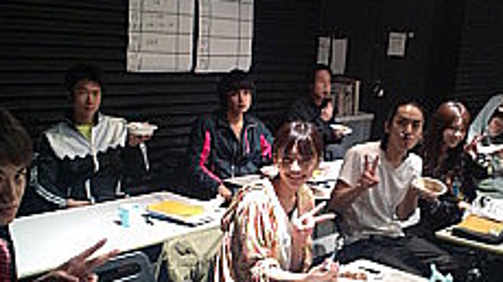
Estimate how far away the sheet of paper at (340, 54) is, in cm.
581.3
